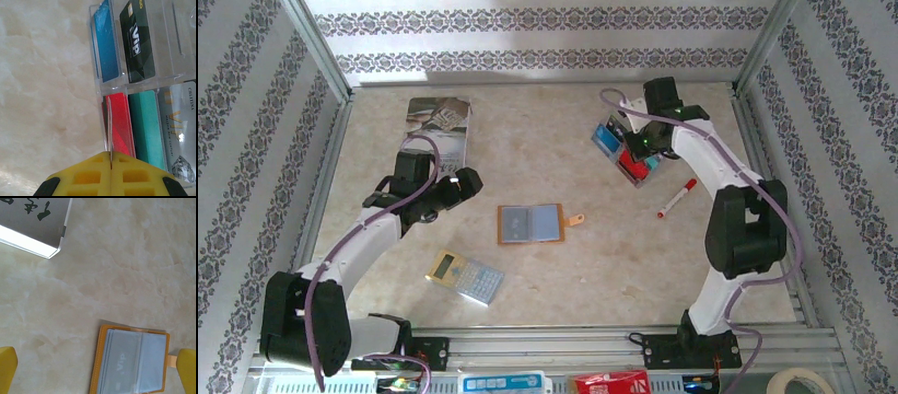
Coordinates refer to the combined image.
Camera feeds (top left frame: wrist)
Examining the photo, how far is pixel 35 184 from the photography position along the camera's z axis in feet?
0.687

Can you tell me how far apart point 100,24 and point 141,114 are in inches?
4.42

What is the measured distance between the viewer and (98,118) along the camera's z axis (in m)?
0.212

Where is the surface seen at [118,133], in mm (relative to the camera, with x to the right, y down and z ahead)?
(22, 39, 176)

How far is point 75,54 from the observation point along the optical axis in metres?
0.216

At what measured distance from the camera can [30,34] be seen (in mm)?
218

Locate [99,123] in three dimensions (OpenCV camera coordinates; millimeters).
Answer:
(3, 34, 211)

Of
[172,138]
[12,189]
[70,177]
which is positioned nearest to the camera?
[70,177]

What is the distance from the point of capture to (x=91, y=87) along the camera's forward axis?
21.4cm

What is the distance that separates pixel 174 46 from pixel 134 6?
0.094m

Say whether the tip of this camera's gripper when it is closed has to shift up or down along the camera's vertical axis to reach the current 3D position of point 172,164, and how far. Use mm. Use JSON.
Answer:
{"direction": "down", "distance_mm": 26}

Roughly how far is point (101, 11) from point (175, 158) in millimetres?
170

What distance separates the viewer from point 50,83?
0.704 feet

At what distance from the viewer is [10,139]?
0.696ft

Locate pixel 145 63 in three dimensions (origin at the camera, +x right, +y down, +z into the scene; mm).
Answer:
(45, -32, 148)

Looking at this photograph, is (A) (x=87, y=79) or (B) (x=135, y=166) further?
(A) (x=87, y=79)

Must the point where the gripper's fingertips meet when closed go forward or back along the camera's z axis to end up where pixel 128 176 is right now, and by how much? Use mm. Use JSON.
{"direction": "back", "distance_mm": 23}

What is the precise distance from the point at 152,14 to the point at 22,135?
238 mm

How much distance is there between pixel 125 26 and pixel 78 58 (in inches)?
2.85

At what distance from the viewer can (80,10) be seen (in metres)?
0.218

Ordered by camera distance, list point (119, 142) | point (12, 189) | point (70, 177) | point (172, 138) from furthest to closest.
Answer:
point (12, 189)
point (119, 142)
point (172, 138)
point (70, 177)

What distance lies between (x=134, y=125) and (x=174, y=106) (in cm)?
4.8

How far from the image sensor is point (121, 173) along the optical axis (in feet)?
0.220

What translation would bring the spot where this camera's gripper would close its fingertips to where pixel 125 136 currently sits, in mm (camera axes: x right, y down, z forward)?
(21, 4, 74)

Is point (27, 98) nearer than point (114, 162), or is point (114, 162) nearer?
point (114, 162)

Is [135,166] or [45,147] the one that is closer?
[135,166]

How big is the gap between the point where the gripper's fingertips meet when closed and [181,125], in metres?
0.077
